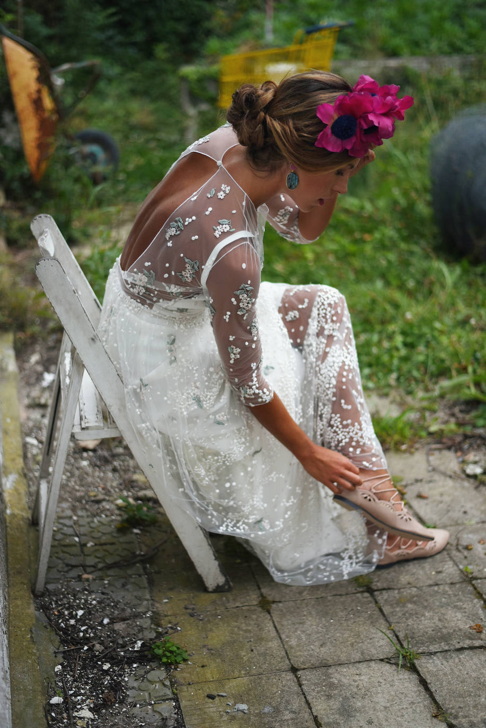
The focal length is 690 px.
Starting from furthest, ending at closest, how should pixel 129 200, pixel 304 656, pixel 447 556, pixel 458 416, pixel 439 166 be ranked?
pixel 129 200
pixel 439 166
pixel 458 416
pixel 447 556
pixel 304 656

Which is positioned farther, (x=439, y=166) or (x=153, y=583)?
(x=439, y=166)

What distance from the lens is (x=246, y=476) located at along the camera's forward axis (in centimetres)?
204

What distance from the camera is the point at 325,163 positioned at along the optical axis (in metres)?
1.68

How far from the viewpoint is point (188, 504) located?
2.00 m

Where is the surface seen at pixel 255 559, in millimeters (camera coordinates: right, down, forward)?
(40, 649, 2283)

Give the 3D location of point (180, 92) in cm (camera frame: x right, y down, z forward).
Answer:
(-73, -315, 800)

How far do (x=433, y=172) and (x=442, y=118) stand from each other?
1.79 m

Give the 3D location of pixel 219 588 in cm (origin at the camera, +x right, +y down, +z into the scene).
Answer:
(-7, 69, 211)

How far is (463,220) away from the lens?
4117 mm

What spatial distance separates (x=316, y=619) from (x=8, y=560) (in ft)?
3.09

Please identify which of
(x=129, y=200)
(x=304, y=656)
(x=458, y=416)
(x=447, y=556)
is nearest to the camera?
(x=304, y=656)

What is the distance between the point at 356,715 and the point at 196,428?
0.85 meters

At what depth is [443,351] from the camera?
131 inches

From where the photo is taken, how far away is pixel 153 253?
183 cm

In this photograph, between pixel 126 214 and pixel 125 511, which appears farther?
pixel 126 214

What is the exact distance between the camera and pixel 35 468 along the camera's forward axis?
103 inches

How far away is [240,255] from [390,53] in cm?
644

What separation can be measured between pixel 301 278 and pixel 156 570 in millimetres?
2303

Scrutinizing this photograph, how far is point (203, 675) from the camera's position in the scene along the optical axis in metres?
1.82

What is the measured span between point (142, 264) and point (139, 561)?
98cm

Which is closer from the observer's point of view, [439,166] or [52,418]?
[52,418]

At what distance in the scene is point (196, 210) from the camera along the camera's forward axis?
1.73 metres
